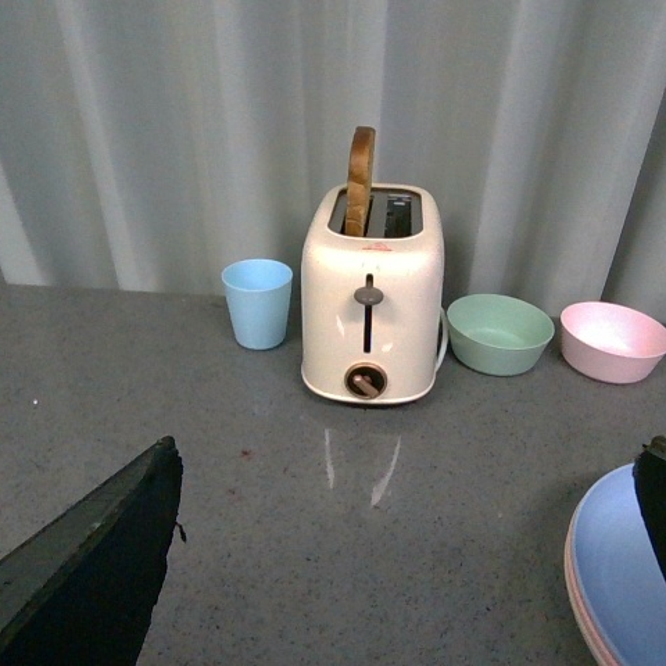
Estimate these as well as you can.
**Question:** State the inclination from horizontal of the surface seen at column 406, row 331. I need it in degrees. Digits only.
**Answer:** 89

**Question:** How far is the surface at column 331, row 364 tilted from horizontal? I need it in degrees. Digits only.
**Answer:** 89

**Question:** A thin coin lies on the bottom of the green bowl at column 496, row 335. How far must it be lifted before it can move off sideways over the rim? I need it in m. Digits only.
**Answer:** 0.039

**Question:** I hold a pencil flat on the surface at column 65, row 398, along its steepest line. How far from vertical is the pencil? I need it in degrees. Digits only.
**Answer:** 90

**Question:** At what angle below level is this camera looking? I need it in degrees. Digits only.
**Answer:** 31

